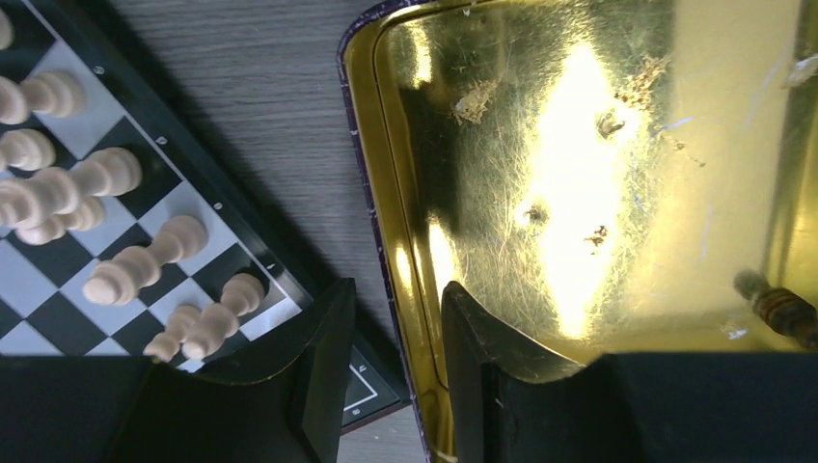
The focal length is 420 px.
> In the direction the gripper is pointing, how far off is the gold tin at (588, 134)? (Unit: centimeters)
4.2 cm
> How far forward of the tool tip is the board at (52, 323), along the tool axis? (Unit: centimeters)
1.7 cm
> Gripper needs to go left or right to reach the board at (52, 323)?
left
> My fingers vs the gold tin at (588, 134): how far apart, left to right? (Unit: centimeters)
right 7.0 cm
